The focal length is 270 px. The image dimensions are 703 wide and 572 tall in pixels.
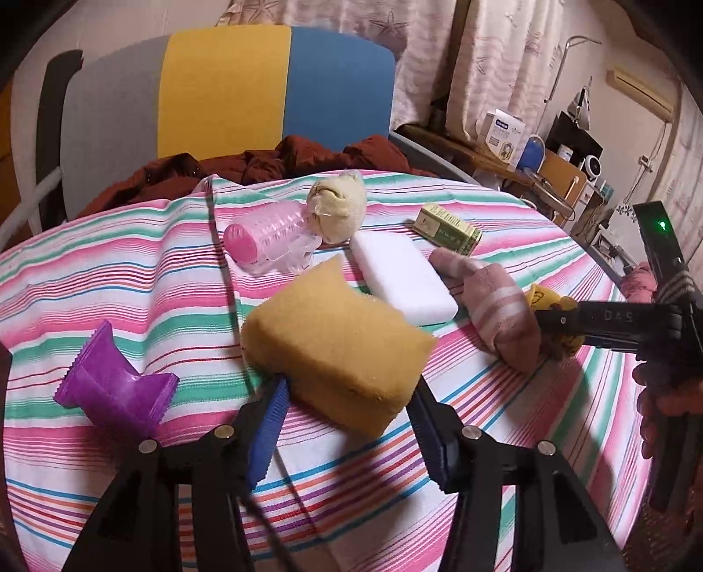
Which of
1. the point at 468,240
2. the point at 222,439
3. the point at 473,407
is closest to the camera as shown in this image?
the point at 222,439

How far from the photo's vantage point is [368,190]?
331 millimetres

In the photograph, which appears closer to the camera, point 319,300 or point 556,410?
point 319,300

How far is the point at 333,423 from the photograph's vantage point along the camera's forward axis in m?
0.123

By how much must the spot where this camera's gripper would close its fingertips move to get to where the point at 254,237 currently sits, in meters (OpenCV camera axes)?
(-0.059, -0.080, 0.035)

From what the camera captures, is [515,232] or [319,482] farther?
[515,232]

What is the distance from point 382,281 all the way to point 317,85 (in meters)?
0.786

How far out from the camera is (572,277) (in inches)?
13.50

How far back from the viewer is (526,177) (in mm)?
934

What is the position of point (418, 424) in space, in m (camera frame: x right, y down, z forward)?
(0.028, 0.045, 0.094)

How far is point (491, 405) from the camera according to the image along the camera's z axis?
0.491 ft

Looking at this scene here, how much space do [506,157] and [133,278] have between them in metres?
1.206

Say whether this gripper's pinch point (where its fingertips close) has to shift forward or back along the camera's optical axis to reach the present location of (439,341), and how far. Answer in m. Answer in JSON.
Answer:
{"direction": "forward", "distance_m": 0.050}

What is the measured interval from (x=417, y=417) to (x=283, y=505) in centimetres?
6.8

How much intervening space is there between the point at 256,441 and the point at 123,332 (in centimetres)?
13.5

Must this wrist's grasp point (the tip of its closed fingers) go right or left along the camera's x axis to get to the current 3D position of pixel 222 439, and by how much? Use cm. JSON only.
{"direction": "left", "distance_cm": 3.8}

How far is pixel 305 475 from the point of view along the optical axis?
0.101 metres

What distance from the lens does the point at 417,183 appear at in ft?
1.208

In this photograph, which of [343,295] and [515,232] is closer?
[343,295]

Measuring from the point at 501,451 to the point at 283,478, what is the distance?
0.088 meters

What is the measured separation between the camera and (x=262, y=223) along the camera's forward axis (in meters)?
0.176

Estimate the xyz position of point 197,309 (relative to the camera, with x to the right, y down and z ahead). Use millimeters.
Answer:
(-92, 1, 151)

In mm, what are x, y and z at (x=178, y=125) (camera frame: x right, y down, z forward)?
(-464, -508, 518)

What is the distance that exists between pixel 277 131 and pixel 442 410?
830 mm

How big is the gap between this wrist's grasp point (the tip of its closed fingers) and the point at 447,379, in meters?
0.070

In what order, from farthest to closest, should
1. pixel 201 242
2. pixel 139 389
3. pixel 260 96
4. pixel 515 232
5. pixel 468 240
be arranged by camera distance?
pixel 260 96 > pixel 515 232 > pixel 468 240 > pixel 201 242 > pixel 139 389

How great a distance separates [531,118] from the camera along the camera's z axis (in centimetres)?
101.8
